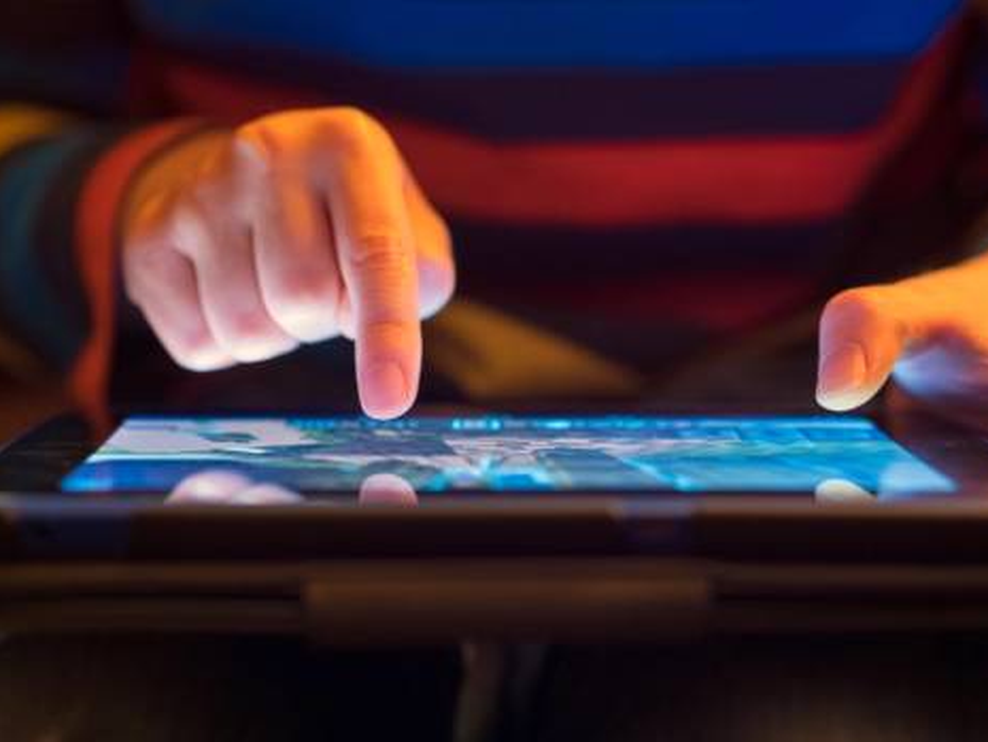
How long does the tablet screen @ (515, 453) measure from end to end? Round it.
Approx. 21 cm

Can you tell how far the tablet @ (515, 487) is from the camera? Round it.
Approx. 47 cm

